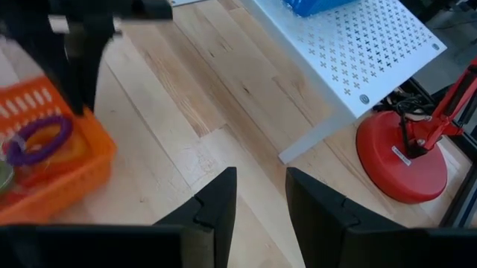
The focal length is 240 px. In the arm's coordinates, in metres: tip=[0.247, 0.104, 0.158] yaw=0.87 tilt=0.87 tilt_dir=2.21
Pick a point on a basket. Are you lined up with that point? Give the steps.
Basket: pixel (32, 100)
Going straight down, the gripper lands at: (205, 225)
Offset right in the image ≈ -0.175 m
Offset up in the image ≈ 0.097 m
Image right, in the arm's axes = (cos(yaw), sin(yaw)) = (cos(0.87), sin(0.87)) = (0.645, 0.764)
Image up, in the arm's axes = (-sin(yaw), cos(yaw)) = (-0.764, 0.645)
Move = offset right × image right + offset up × image up = -0.175 × (0.645, 0.764) + 0.097 × (-0.764, 0.645) = (-0.187, -0.071) m
Target = tip + move = (0.247, 0.104) + (-0.187, -0.071) = (0.060, 0.033) m
Distance to move = √((-0.187)² + (-0.071)²) = 0.200 m
Lined up (within 0.02 m)? 0.200 ≥ 0.02, so no
